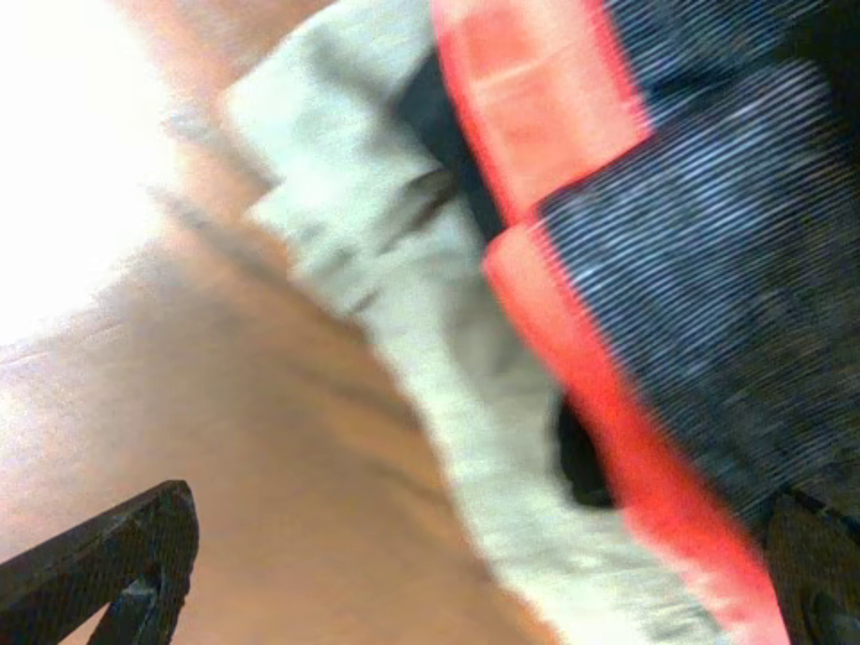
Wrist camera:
the white cloth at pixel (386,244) vertical offset from gripper line, gripper frame: up by 1.1 inches
the white cloth offset left or right of the gripper: left by 1.0 inches
